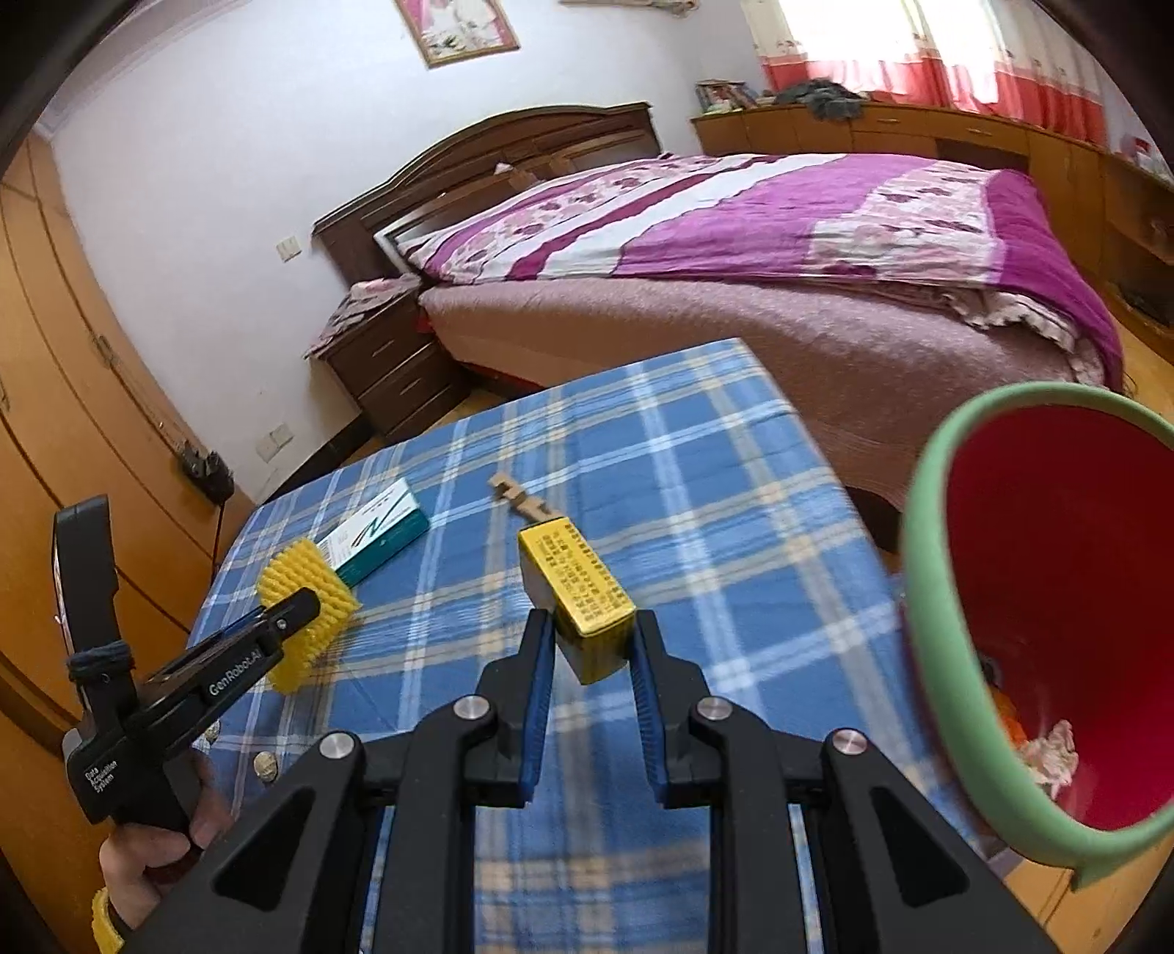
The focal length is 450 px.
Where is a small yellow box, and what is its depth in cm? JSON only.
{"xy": [569, 581], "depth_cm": 11.5}
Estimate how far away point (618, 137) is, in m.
1.95
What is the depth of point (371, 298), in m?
1.44
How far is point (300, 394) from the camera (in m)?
1.60
